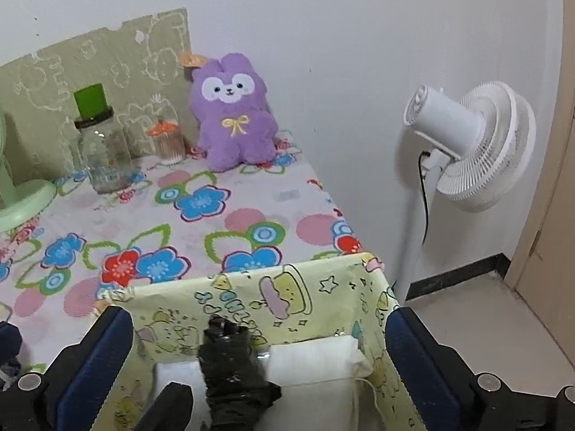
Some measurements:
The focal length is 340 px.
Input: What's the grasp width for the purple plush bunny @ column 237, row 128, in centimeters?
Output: 12.0 cm
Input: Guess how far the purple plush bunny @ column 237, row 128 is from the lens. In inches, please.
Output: 21.5 in
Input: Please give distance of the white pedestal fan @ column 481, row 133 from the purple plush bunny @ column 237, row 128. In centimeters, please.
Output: 46.9 cm
